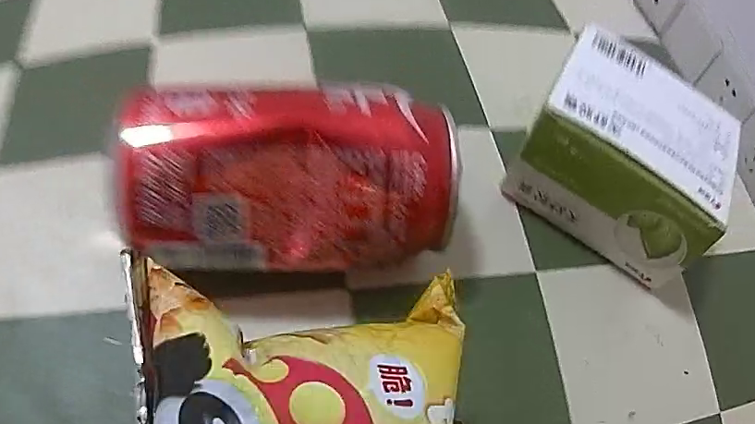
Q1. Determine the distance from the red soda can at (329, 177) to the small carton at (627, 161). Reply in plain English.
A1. Somewhere around 5 in.

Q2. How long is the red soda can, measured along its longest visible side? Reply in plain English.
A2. Probably 4 in.

